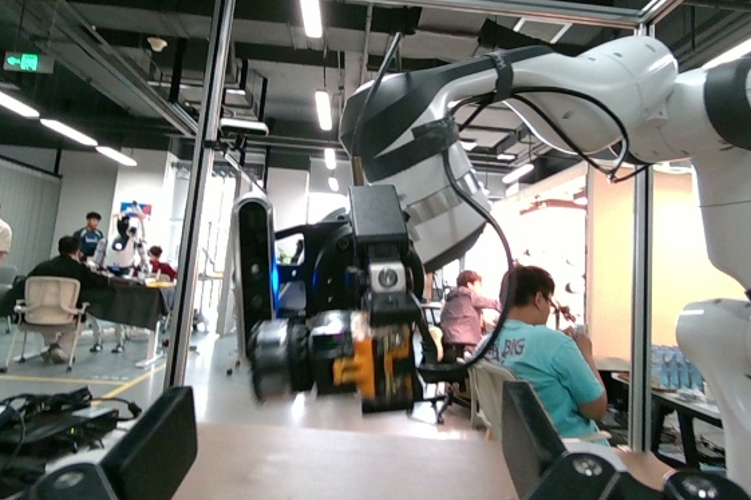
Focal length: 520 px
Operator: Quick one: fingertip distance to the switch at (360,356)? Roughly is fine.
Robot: That's about 11 centimeters.
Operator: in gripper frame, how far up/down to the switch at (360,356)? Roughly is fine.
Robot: Go 3 centimeters down.
